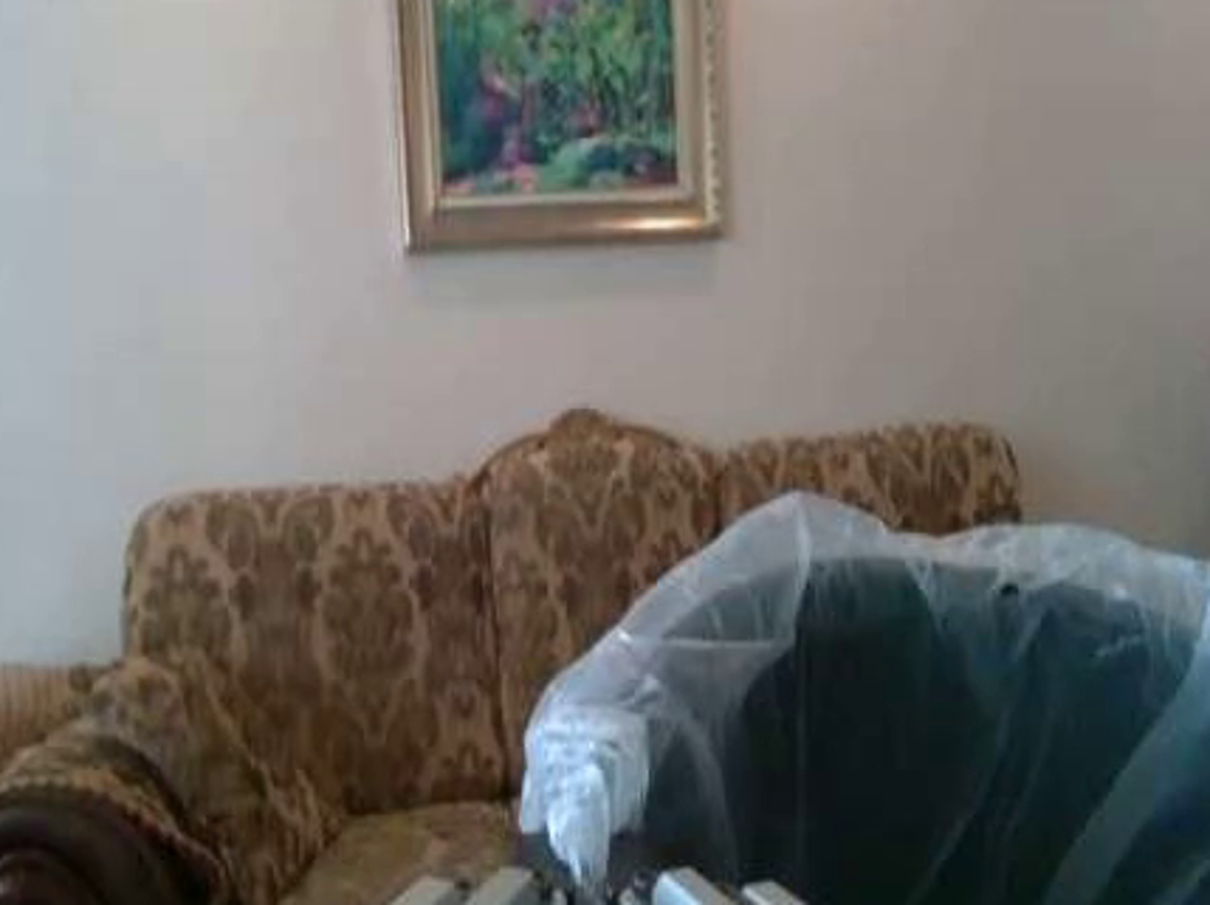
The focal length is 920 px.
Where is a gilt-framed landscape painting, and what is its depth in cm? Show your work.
Pixel: (557, 7)
Edges: (398, 64), (714, 52)
Size in the image = sqrt((714 - 398)^2 + (64 - 52)^2) = 316 px
Real size ≈ 79.6 cm
Distance from the camera = focal length * real size / size in the image = 920 * 79.6 / 316 = 231.7 cm
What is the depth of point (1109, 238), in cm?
258.6
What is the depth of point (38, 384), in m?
2.07
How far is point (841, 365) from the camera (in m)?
2.44
